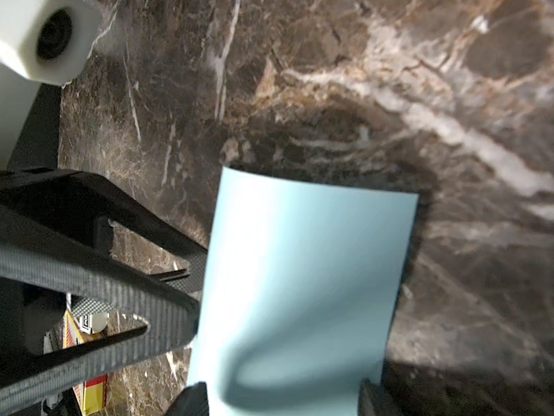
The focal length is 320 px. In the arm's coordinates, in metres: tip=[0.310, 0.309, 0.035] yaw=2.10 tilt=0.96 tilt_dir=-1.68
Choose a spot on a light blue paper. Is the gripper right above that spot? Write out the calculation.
Light blue paper: pixel (352, 230)
Spot straight below the gripper: (290, 394)
Offset right in the picture: about 0.017 m
Offset up in the picture: about 0.045 m
Picture right, in the arm's axes = (cos(yaw), sin(yaw)) = (cos(2.10), sin(2.10)) = (-0.505, 0.863)
Picture up, in the arm's axes = (-sin(yaw), cos(yaw)) = (-0.863, -0.505)
Move = offset right * picture right + offset up * picture up = 0.017 * (-0.505, 0.863) + 0.045 * (-0.863, -0.505) = (-0.047, -0.008) m
New position = tip + move = (0.310, 0.309) + (-0.047, -0.008) = (0.263, 0.301) m
Length of the move = sqrt((-0.047)^2 + (-0.008)^2) = 0.048 m
Lined up (within 0.02 m)? 0.048 >= 0.02, so no
